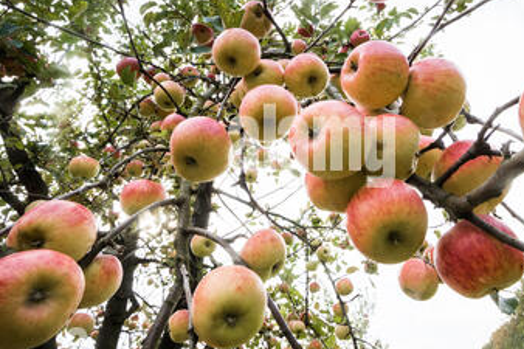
Depth estimate for the green apple @ (55,228), please.
A) 35.2 centimeters
B) 152.0 centimeters
C) 315.6 centimeters
D) 73.2 centimeters
Answer:
A)
Depth estimate for the apple @ (478,259), please.
A) 45.6 centimeters
B) 32.2 centimeters
Answer:
B)
Depth estimate for the point at (371,67), please.
A) 35.2 centimeters
B) 21.9 centimeters
C) 91.0 centimeters
D) 56.6 centimeters
Answer:
A)
Depth estimate for the point at (445,78), please.
A) 4.2 centimeters
B) 8.6 centimeters
C) 17.4 centimeters
D) 35.2 centimeters
Answer:
D)
